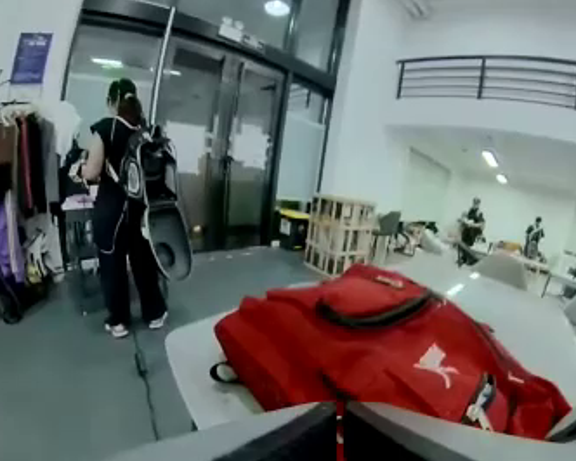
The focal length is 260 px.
Can you tell how far the point at (184, 165) is from the camera? Reply in plain English.
9.9 ft, roughly.
Which sits further from the lens, the point at (297, 376) or the point at (125, 330)? Reply in plain English.
The more distant is the point at (125, 330).
Which of these is closer to the viewer: the point at (347, 335) or the point at (309, 279)? Reply in plain English.
Going with the point at (347, 335).
How far does the camera sit from the point at (512, 106)? Reply in plain English.
I'd estimate 9.6 ft.
Quick one: depth of the point at (302, 158)? Reply in plain English.
Somewhere near 13.5 ft.
